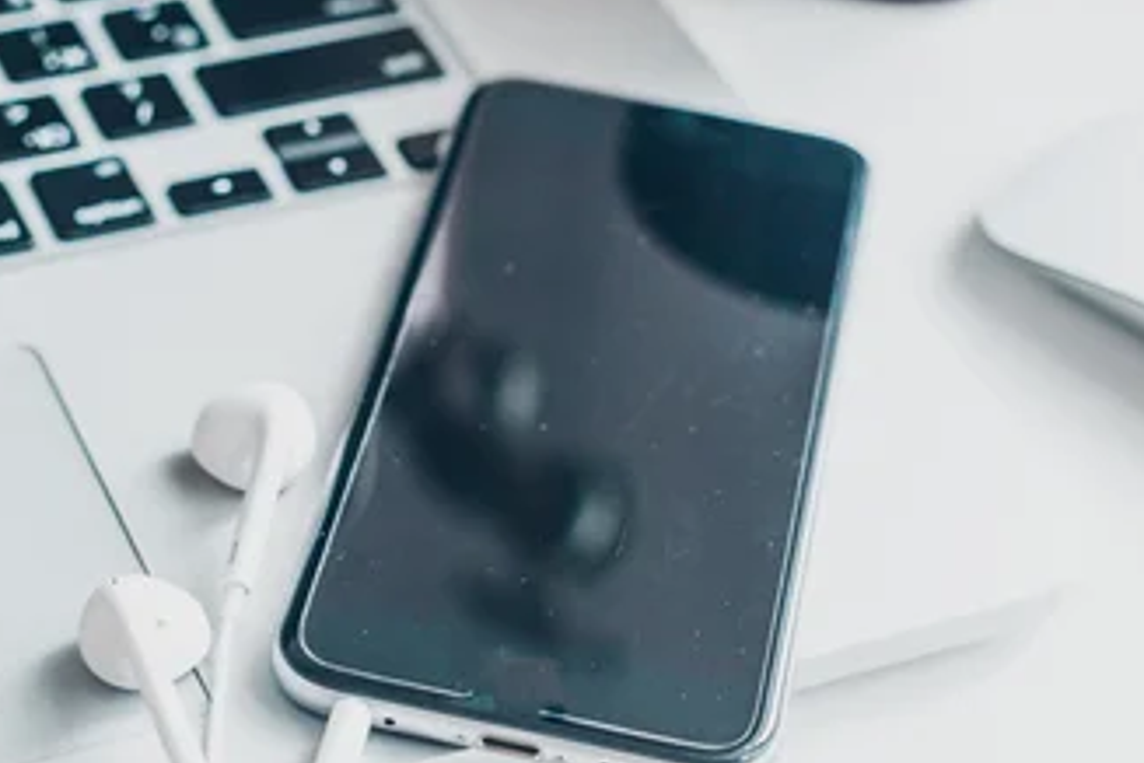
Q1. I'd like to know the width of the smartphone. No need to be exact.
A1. Somewhere near 3 inches.

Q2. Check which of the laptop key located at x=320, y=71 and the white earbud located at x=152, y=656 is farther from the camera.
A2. Farther: the laptop key

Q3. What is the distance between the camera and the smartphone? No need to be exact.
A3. It's roughly 21 inches from the lens.

